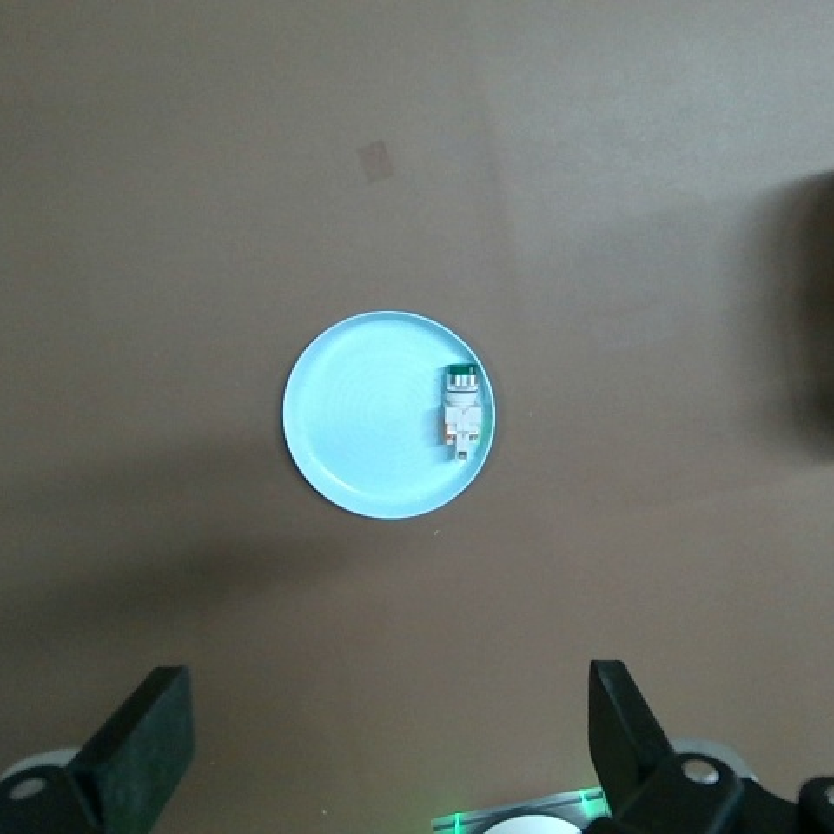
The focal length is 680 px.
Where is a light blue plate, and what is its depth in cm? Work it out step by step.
Position in the image: (364, 395)
Endpoints: (284, 415), (494, 415)
Size in the image = 494 - 284 = 210 px
Physical size: about 18.5 cm
Distance = focal length * physical size / size in the image = 680 * 18.5 / 210 = 59.9 cm
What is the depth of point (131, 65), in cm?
53.8
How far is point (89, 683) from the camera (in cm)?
65.7
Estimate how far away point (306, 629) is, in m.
0.648
